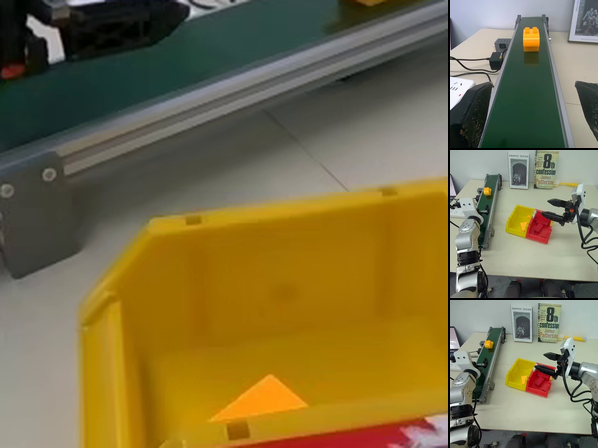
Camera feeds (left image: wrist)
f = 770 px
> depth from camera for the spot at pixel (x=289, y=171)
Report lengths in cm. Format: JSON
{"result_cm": 48.9}
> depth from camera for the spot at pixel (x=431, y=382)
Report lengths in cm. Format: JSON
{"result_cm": 35.0}
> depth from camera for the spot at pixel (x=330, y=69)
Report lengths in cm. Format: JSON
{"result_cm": 48.4}
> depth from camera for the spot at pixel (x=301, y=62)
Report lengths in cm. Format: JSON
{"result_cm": 46.3}
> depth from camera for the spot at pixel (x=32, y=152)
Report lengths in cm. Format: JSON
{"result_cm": 38.5}
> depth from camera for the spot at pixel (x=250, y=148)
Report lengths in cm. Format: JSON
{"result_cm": 51.2}
